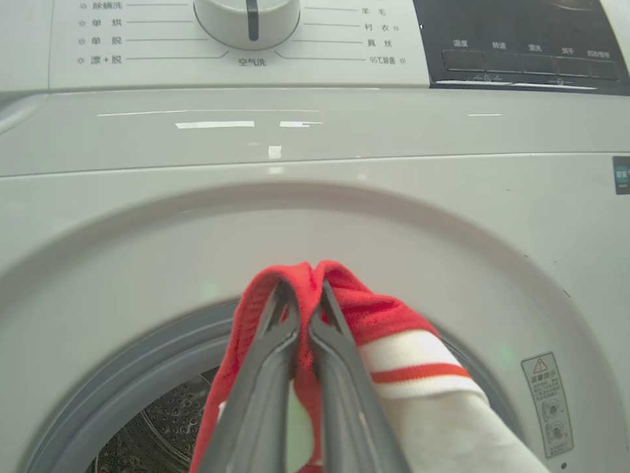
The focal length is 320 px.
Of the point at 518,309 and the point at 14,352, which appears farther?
the point at 518,309

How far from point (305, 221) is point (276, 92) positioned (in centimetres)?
7.6

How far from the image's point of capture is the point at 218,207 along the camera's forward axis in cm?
17.1

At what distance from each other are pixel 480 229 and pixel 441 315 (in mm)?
55

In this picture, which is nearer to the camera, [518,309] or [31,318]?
[31,318]

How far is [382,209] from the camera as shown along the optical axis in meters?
0.18

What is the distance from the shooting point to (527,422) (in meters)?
0.20

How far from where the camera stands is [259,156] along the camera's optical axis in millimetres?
175

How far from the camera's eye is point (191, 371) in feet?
0.54

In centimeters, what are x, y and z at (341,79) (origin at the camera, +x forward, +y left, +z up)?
(19.0, -1.5, 9.1)

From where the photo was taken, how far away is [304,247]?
0.18m

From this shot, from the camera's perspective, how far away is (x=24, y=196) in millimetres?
151

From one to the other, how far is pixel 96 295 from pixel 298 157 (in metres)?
0.13

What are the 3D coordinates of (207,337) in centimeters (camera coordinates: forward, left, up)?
(16.5, 5.7, -5.4)

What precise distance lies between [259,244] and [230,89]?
0.09 metres

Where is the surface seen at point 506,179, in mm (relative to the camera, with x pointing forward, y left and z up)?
(196, -116, 34)

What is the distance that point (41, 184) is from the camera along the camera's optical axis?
154 millimetres

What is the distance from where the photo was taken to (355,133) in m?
0.19

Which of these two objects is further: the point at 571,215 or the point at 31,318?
the point at 571,215

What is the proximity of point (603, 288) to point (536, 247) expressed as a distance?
0.05 metres

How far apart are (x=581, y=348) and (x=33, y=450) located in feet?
1.05
